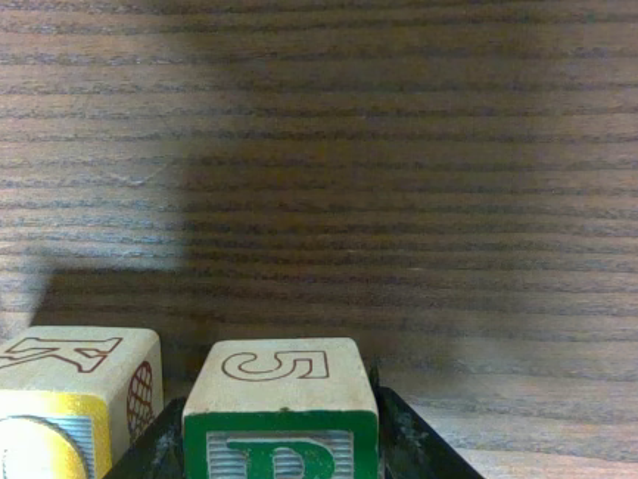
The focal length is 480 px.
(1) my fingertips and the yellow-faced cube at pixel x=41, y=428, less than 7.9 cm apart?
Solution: yes
